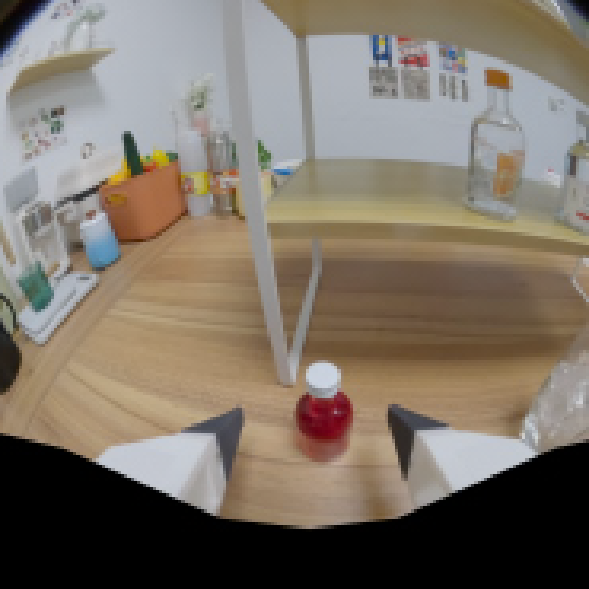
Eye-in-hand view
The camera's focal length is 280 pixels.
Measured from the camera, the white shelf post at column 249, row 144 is 4.9 inches away.
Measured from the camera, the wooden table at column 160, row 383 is 10.0 inches away.
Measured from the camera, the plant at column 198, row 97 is 39.9 inches away.
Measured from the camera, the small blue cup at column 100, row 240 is 17.8 inches away.
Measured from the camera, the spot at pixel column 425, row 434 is 3.4 inches away.
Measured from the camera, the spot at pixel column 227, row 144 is 20.9 inches away.
